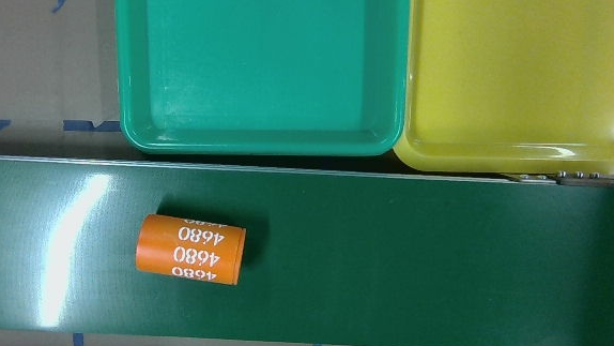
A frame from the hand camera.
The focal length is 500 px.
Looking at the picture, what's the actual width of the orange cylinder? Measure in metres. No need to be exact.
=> That'd be about 0.05 m.
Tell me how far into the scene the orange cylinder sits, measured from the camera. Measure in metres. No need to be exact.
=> Around 0.39 m.
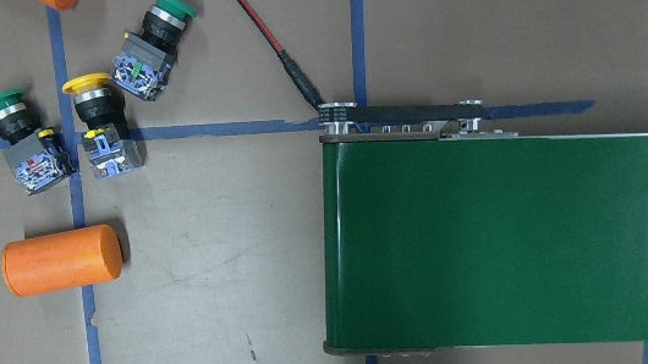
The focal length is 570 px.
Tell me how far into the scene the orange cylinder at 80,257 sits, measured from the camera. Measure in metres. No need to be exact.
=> Around 0.44 m.
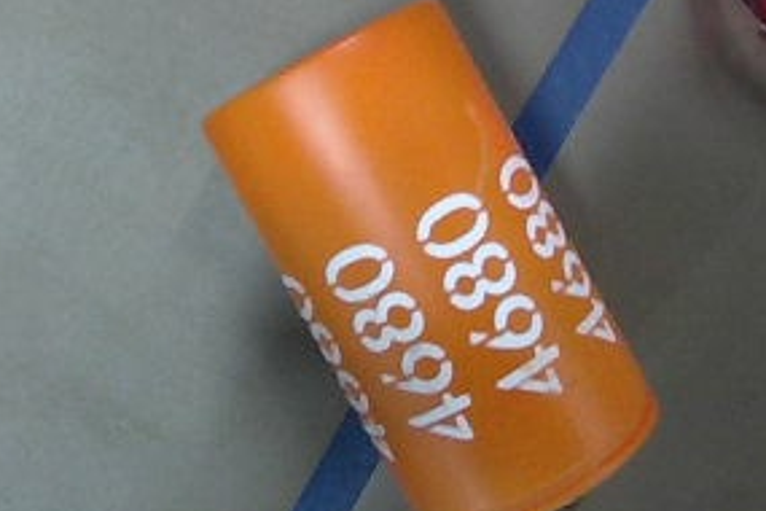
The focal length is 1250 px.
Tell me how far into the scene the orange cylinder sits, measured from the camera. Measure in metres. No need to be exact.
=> Around 0.19 m.
